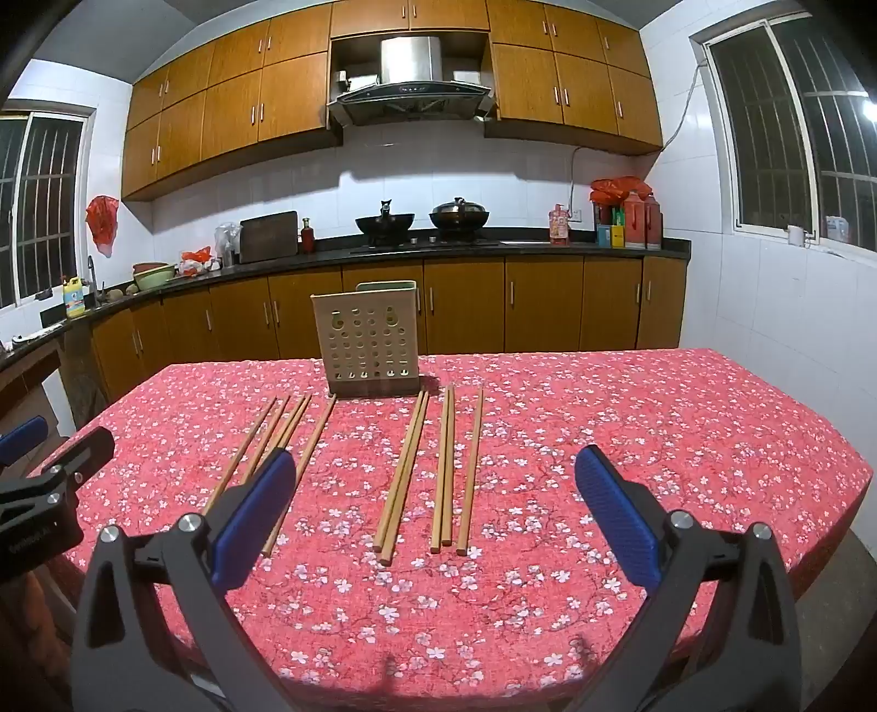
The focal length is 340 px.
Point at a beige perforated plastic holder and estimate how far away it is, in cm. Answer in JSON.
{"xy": [366, 329], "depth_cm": 42.2}
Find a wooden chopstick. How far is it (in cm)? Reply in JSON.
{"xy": [479, 409], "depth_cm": 40.4}
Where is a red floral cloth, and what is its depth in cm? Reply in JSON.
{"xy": [525, 614], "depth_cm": 16.1}
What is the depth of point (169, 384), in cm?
49.2
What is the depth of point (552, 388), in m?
0.460
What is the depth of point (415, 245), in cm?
166.0
